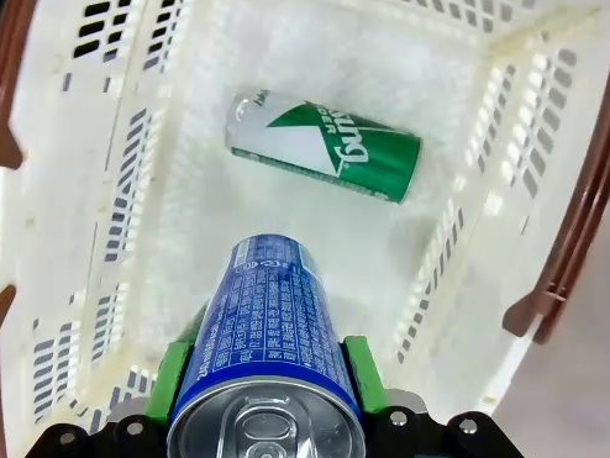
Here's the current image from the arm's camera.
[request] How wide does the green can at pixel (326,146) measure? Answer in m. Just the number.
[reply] 0.048
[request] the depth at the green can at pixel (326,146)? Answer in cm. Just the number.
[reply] 29.2
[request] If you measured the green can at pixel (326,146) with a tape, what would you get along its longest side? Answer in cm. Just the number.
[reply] 13.3
